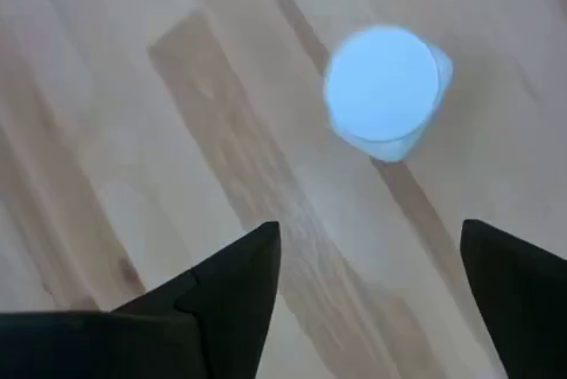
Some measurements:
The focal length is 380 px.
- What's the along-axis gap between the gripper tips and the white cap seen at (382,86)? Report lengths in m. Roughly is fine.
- About 0.03 m.
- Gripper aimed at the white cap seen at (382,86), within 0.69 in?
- Nope.
